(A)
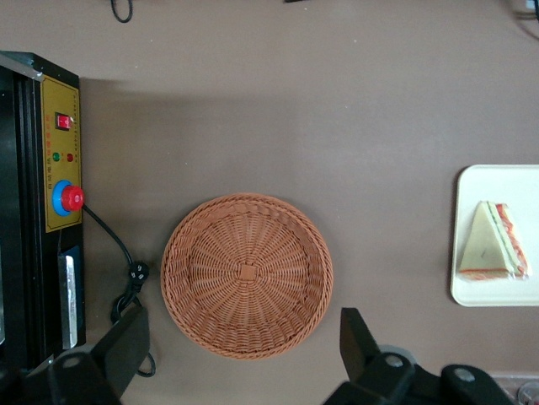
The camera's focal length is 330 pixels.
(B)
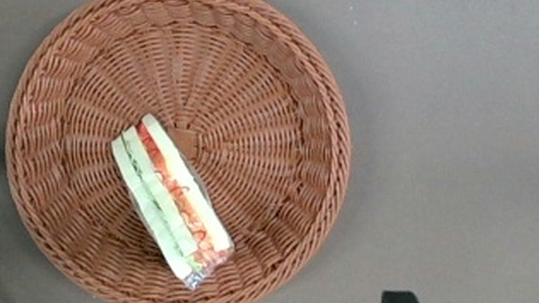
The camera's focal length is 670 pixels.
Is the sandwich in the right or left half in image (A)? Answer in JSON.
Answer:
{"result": "right"}
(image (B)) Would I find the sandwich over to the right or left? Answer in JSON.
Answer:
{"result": "left"}
